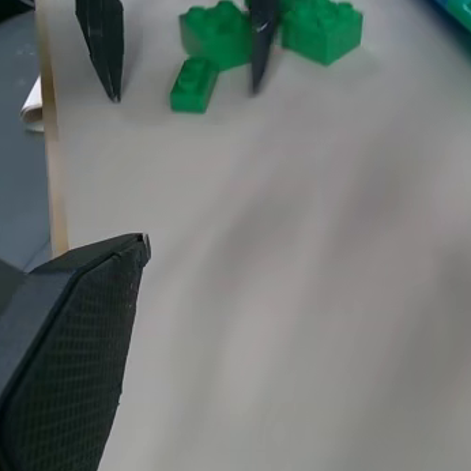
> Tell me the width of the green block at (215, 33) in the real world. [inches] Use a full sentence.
Measured across, the green block at (215, 33) comes to 1.4in.
